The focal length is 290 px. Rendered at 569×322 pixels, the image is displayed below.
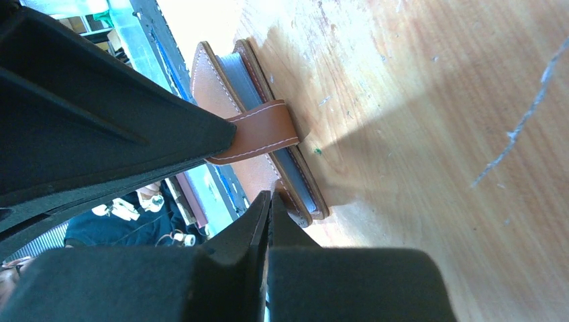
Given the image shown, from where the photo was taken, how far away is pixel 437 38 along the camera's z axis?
67 mm

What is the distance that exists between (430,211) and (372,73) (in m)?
0.047

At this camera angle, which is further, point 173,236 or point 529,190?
point 173,236

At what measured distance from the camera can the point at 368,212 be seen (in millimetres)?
119

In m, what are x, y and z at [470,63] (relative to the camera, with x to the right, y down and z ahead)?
(0.042, -0.021, 0.063)

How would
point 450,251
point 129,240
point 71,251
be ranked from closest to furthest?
point 71,251 < point 450,251 < point 129,240

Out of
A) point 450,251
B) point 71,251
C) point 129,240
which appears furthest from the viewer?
point 129,240

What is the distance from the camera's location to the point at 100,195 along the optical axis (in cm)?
10.4

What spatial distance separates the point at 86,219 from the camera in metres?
1.085

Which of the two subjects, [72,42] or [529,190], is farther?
[72,42]

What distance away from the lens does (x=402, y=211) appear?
0.101 metres

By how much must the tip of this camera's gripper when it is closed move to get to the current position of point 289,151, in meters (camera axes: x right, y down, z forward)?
(0.010, -0.024, -0.004)

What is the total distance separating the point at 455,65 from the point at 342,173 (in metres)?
0.065

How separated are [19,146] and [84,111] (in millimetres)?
21

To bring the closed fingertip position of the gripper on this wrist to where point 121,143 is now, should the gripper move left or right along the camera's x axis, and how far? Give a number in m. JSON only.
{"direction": "left", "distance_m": 0.052}

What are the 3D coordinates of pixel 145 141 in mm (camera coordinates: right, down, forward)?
(-51, -7, 107)

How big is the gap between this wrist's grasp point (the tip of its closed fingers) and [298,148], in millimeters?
29

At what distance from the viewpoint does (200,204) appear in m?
0.644

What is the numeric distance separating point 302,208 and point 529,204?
88 mm

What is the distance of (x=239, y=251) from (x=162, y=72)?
1.286 feet

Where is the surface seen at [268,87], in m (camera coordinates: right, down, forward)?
(-0.007, -0.036, 0.145)

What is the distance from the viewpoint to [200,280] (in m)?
0.038

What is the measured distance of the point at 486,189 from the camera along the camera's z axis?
0.235 feet

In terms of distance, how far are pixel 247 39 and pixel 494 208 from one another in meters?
0.130

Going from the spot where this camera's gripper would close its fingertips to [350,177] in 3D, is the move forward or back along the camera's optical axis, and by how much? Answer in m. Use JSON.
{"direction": "back", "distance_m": 0.029}

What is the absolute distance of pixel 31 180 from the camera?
0.289 feet

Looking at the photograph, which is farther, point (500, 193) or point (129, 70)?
point (129, 70)
